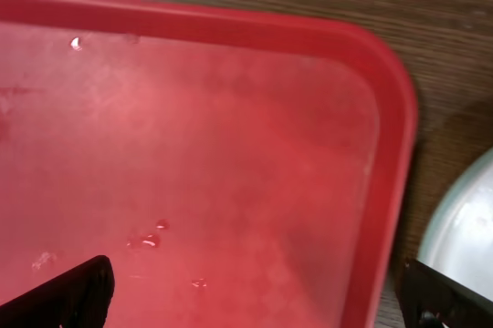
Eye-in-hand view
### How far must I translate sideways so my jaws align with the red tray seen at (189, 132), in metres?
Just about 0.039m left.

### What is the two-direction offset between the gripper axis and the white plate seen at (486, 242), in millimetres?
Go 128mm right and 37mm down.

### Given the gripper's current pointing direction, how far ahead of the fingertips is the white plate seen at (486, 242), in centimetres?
Approx. 5.9cm.

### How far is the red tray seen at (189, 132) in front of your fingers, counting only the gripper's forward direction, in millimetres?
95mm or so.

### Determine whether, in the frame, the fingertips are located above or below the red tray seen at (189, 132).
In the frame, the fingertips are below the red tray seen at (189, 132).

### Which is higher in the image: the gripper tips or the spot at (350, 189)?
The spot at (350, 189) is higher in the image.

